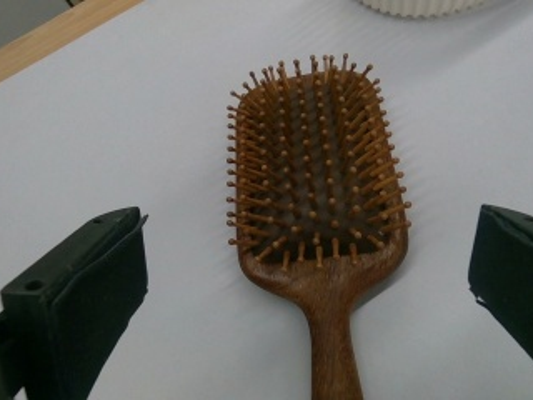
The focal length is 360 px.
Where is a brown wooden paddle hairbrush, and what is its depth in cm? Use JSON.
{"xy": [315, 200], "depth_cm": 16.7}
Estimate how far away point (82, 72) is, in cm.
29.7
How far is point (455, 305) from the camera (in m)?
0.16
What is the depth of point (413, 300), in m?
0.17
